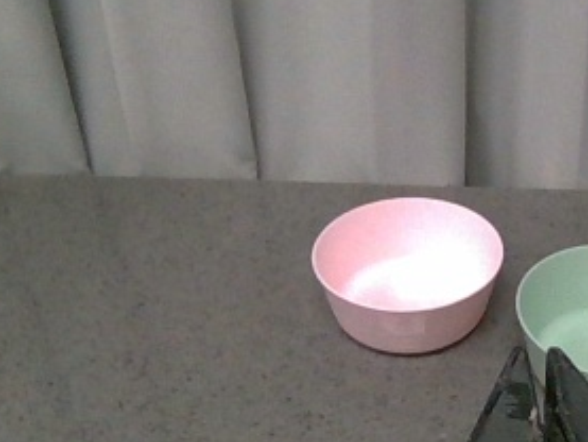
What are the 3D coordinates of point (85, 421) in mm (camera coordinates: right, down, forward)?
(-114, 113, 510)

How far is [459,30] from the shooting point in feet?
2.00

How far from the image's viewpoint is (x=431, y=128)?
2.153 feet

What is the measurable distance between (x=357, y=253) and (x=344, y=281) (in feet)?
0.08

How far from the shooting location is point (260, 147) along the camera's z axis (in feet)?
2.36

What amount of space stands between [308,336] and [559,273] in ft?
0.54

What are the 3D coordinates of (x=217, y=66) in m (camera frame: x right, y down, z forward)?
(-0.057, -0.119, 0.669)

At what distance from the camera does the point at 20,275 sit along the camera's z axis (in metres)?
0.64

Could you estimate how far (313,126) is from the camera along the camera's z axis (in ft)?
2.26

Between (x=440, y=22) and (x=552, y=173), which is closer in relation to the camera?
(x=440, y=22)

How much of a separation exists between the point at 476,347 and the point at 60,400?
9.75 inches

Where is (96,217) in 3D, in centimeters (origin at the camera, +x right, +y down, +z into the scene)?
(-15.0, -0.3, 69.6)

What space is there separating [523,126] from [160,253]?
0.966 ft

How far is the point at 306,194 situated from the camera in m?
0.70

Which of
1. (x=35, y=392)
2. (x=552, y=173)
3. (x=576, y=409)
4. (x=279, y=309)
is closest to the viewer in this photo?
(x=576, y=409)

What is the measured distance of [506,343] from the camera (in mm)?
518

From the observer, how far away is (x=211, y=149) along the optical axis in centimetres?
71.7

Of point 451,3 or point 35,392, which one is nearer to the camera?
point 35,392

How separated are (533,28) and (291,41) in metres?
0.18

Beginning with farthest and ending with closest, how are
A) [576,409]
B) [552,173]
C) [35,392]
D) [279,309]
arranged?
[552,173] → [279,309] → [35,392] → [576,409]

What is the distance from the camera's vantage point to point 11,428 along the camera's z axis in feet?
1.69

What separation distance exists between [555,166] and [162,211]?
31.6 cm

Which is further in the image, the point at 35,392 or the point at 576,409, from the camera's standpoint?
the point at 35,392
